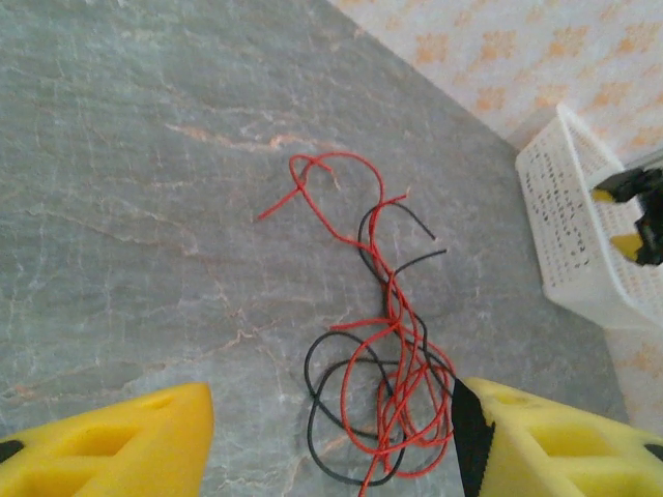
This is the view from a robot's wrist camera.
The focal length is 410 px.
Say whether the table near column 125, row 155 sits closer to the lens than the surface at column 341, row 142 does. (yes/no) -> yes
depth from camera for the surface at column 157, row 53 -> About 0.329 m.
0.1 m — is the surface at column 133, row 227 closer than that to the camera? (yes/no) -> no
